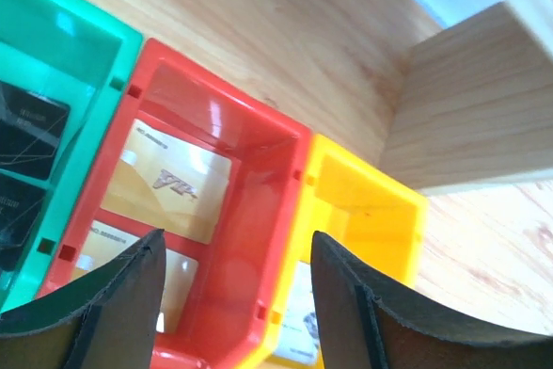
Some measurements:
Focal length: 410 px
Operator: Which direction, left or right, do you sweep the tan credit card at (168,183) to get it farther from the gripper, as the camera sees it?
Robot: left
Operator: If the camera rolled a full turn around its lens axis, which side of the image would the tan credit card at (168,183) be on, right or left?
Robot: left
